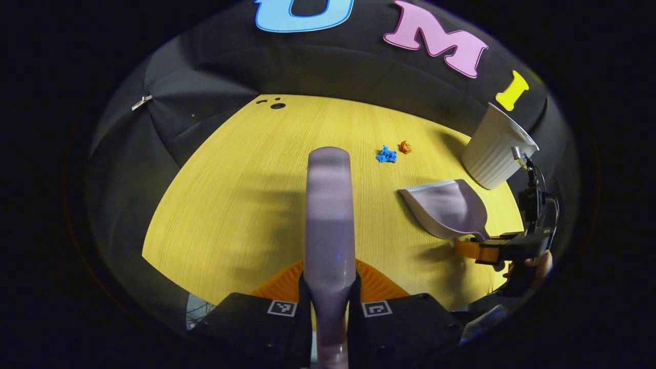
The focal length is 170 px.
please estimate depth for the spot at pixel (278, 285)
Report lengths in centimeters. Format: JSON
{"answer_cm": 9.2}

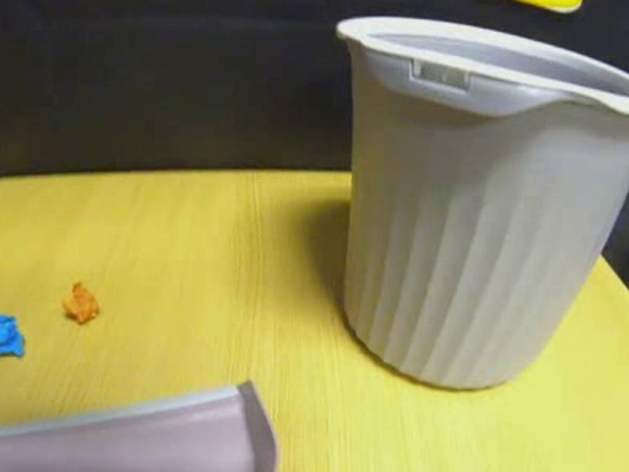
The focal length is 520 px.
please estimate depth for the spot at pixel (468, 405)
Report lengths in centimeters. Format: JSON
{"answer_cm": 36.4}

